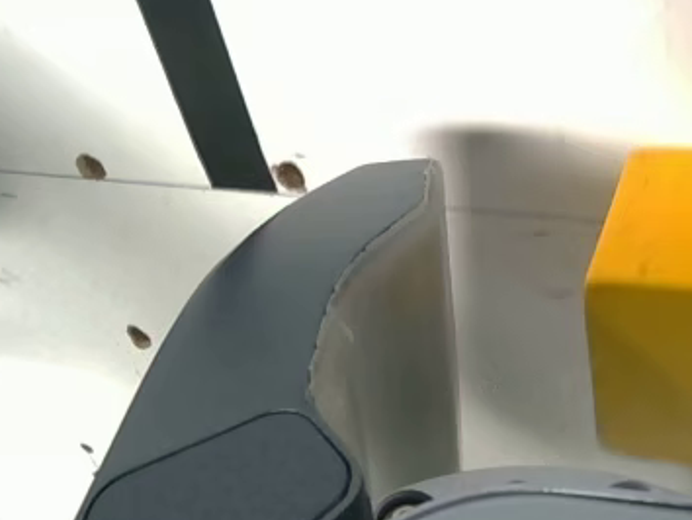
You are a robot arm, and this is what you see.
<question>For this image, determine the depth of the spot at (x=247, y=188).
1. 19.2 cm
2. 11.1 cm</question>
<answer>1</answer>
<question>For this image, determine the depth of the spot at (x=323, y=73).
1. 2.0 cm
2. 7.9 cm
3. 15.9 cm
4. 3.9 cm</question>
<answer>3</answer>
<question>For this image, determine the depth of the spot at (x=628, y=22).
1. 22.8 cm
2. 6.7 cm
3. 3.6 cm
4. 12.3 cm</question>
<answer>4</answer>
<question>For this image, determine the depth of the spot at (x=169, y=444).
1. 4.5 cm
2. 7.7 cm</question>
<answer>2</answer>
